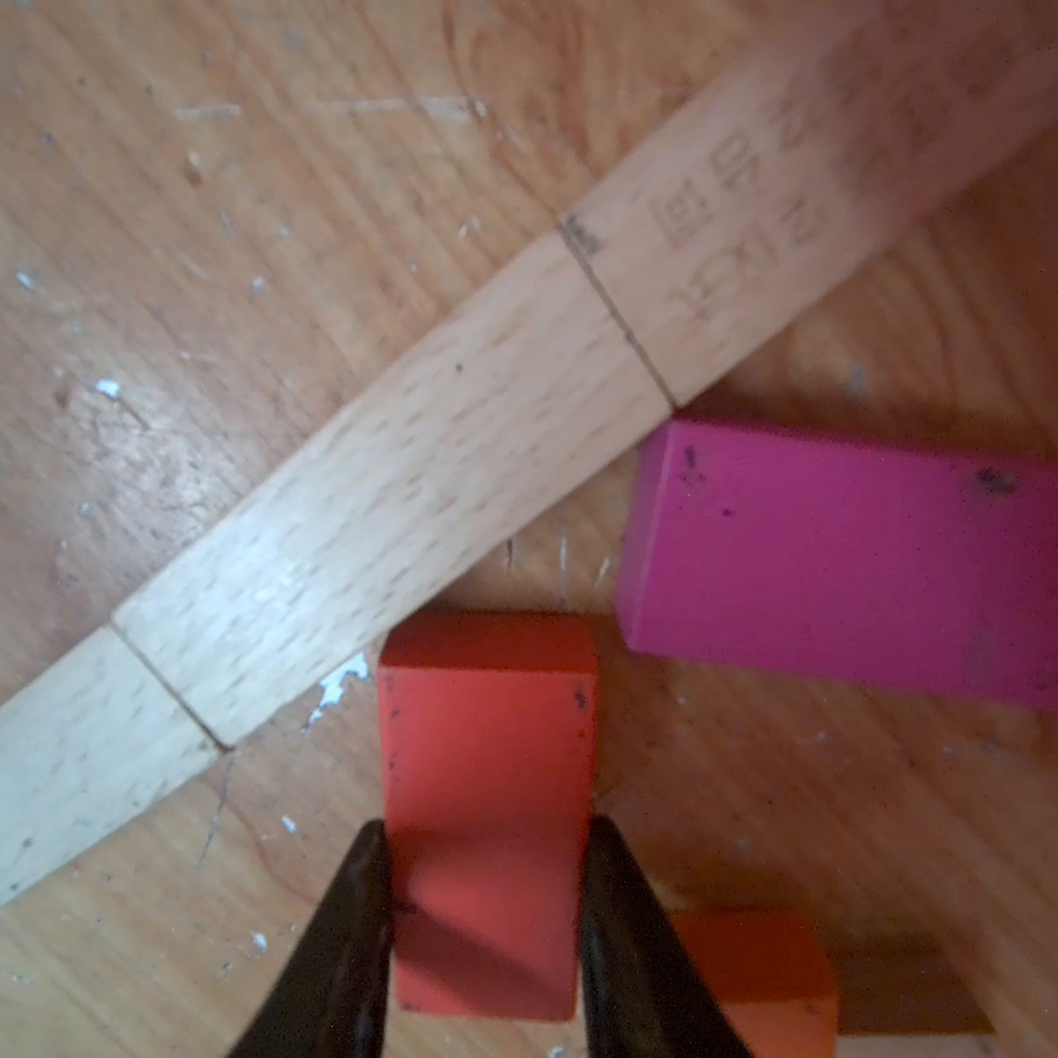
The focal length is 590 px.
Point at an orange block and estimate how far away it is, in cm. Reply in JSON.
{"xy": [485, 681], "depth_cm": 7.7}
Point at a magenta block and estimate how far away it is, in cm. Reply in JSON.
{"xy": [961, 575], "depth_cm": 7.2}
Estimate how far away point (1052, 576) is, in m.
0.07
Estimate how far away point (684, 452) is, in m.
0.07
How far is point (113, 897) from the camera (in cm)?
11.5
